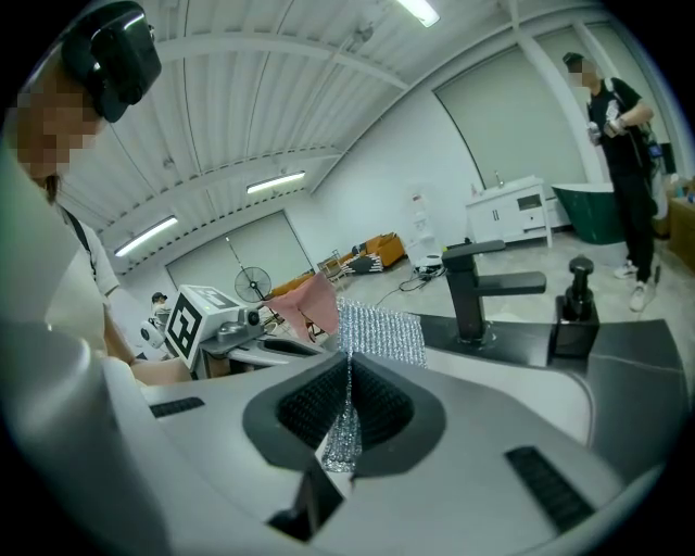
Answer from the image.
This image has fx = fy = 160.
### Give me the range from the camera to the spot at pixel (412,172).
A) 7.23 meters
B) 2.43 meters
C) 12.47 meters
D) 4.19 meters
B

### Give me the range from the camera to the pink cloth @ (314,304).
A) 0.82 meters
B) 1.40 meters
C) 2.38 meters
B

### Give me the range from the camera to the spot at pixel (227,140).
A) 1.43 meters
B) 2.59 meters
A

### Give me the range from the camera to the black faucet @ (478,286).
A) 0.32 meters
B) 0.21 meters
B

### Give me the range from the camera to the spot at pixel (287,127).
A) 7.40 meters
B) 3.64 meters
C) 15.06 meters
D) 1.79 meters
D

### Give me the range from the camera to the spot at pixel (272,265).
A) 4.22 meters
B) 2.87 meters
A

